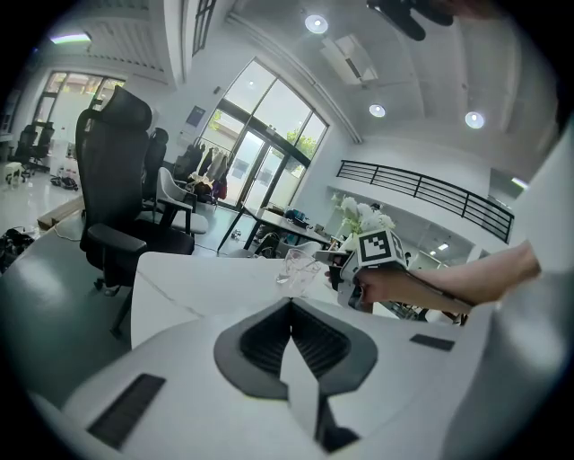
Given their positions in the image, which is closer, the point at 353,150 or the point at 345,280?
the point at 345,280

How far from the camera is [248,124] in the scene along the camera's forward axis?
3.080m

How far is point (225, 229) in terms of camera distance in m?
2.533

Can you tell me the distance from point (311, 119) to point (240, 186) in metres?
3.413

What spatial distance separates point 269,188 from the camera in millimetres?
4283

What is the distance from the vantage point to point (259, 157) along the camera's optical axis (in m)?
3.698

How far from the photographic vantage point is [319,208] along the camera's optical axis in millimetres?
5539

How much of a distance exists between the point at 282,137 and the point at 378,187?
344.9 centimetres

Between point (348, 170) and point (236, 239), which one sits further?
point (348, 170)

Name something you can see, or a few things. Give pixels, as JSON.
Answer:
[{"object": "cup", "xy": [300, 267]}]

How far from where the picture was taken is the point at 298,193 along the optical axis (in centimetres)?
473.2

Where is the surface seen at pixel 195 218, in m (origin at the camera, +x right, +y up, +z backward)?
(-0.848, 0.126, -1.114)

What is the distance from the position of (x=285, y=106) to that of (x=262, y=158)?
6.138 ft

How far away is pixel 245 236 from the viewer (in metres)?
2.583

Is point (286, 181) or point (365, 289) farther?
point (286, 181)

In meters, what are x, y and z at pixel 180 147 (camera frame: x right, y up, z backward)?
(-2.411, 1.923, -2.326)

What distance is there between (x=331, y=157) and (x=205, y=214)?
186.86 inches

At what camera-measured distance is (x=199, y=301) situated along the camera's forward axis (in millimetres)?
181
